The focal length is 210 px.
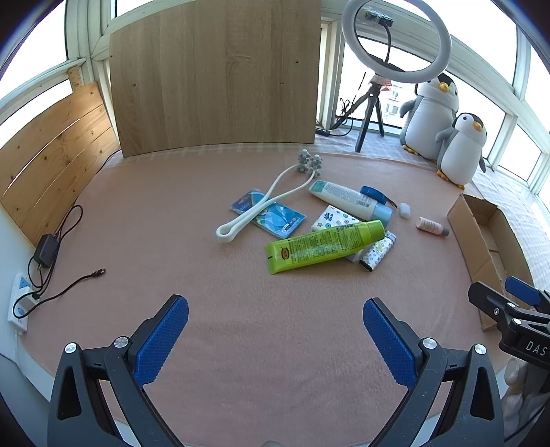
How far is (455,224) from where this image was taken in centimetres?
30.7

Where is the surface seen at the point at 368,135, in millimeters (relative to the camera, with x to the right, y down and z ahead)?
(284, -305, 559)

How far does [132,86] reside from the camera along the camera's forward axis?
1.163 ft

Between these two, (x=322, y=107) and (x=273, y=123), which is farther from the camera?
(x=322, y=107)

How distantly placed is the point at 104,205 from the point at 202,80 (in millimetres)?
363

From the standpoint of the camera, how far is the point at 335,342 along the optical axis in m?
0.210

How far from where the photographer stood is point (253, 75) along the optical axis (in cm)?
37.9

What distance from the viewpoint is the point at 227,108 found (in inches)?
16.92

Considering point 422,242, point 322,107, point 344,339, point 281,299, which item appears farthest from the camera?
point 322,107

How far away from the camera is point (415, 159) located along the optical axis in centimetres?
49.0

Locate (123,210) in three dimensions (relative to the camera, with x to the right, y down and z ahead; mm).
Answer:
(-305, -48, 341)

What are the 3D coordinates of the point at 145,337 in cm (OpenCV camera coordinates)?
(-5.3, 4.2, 6.7)

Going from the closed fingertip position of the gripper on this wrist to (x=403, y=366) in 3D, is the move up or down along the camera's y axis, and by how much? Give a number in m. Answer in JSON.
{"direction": "down", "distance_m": 0.018}

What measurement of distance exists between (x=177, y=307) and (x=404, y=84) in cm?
76.4

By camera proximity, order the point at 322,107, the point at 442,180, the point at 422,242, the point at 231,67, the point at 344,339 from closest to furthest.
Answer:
the point at 344,339 < the point at 422,242 < the point at 231,67 < the point at 442,180 < the point at 322,107

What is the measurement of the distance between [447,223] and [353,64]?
19.65 inches

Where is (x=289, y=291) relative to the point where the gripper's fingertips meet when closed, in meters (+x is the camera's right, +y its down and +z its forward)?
(0.016, 0.035, 0.121)

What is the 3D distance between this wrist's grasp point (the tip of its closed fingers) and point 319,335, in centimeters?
12.6

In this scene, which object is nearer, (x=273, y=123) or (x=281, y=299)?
(x=281, y=299)

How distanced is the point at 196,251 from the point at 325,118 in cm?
50.8

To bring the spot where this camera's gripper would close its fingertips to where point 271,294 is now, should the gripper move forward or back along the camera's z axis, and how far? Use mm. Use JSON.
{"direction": "forward", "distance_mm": 119}

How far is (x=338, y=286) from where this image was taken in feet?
0.838

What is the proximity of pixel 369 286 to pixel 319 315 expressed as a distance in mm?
80

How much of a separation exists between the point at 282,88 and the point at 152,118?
34.1 cm

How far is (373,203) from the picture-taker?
31.1cm

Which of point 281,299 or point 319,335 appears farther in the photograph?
point 281,299

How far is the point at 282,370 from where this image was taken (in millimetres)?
191
